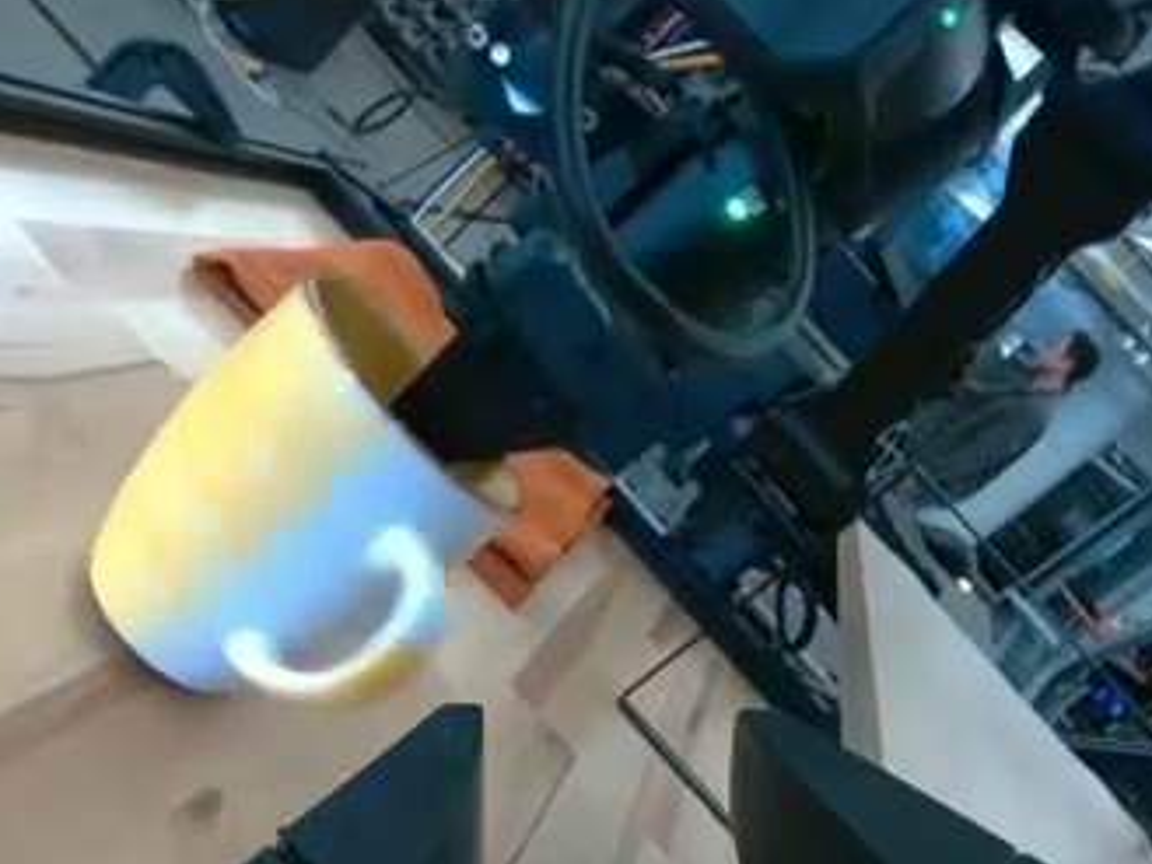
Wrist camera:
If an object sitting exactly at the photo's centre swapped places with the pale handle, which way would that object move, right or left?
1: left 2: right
1
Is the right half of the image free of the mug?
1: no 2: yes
2
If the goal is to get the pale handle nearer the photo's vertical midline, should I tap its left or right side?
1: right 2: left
2
